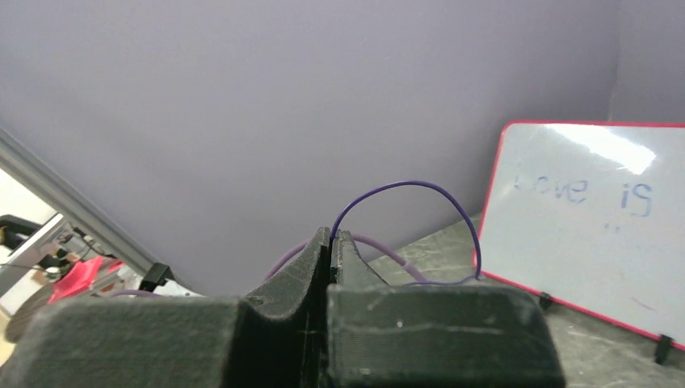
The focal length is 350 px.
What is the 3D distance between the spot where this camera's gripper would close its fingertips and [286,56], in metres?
0.478

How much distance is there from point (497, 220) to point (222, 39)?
567 millimetres

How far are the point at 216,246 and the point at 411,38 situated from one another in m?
0.548

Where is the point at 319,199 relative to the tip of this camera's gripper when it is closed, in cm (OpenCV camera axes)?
(-5.4, -0.5, 56.7)

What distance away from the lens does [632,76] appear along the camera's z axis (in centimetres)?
66.1

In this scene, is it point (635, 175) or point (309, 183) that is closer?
point (635, 175)

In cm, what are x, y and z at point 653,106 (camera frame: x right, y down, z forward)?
(56.7, -16.0, 64.4)

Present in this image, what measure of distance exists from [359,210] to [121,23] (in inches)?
20.22

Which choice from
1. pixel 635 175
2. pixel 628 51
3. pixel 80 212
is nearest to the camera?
pixel 635 175

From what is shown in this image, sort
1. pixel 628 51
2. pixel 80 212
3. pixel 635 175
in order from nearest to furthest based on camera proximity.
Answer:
1. pixel 635 175
2. pixel 80 212
3. pixel 628 51

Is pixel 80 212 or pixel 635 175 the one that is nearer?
pixel 635 175

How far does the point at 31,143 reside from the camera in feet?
1.792

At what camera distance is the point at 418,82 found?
2.049 feet

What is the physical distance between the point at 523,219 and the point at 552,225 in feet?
0.162

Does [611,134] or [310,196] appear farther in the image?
[310,196]

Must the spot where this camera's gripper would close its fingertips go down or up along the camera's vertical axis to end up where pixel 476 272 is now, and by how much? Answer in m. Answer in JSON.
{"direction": "down", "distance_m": 0.132}

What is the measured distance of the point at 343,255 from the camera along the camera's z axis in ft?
0.354

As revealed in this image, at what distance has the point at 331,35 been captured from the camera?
55.3 centimetres

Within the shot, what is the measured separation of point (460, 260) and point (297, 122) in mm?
432

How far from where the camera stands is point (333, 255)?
0.360ft

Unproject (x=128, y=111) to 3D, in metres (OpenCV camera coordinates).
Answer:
(-0.350, -0.127, 0.551)

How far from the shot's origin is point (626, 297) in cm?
50.5

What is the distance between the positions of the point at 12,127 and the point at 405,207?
0.695m

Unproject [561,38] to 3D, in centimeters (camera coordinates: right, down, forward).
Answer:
(39.0, -28.2, 63.6)

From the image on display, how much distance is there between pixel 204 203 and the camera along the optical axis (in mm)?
667

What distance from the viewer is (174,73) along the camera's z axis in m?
0.536

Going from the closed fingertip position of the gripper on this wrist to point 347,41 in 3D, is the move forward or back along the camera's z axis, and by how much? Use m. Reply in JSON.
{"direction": "forward", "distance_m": 0.412}
